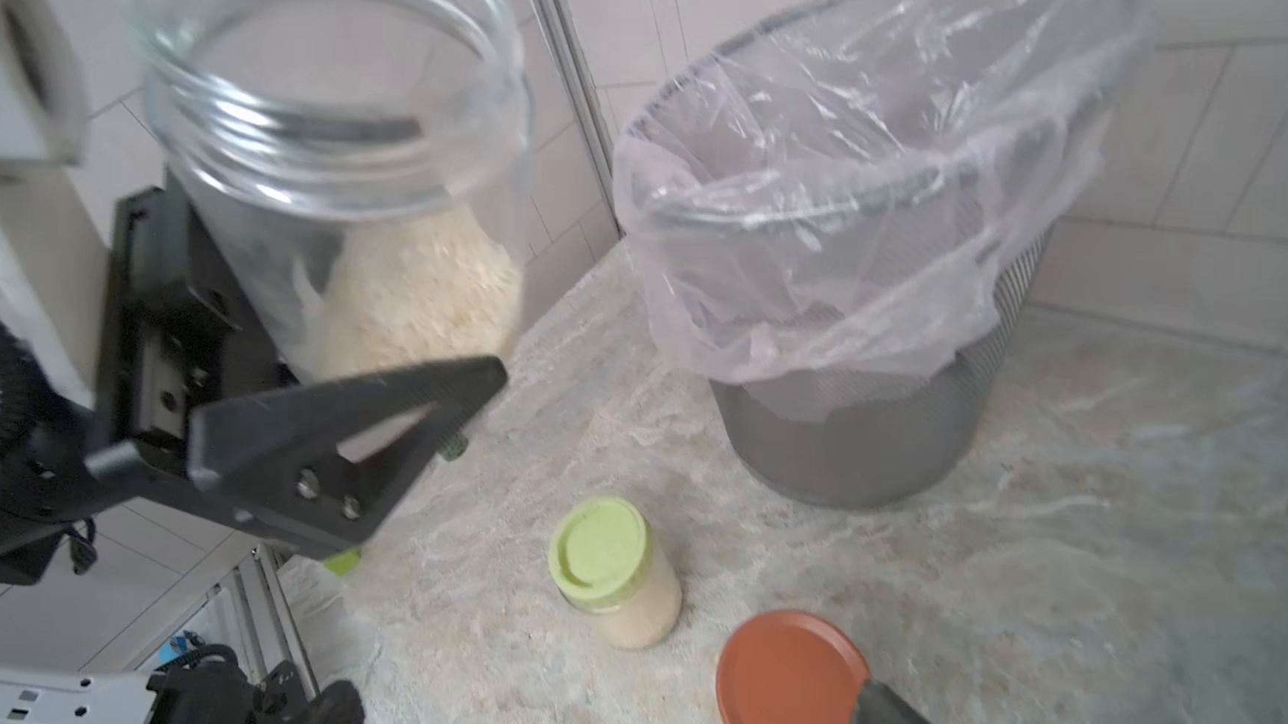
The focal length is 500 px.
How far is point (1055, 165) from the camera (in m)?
0.202
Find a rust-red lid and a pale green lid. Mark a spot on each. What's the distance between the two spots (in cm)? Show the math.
Rust-red lid: at (795, 671), depth: about 27.3 cm
Pale green lid: at (602, 541), depth: about 37.9 cm
Difference across the image: about 11.3 cm
Depth difference = 37.9 - 27.3 = 10.6 cm
Total distance = sqrt(difference across the image^2 + depth difference^2) = sqrt(11.3^2 + 10.6^2) = 15.5 cm
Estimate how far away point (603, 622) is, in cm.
37.3
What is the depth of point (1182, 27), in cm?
32.3
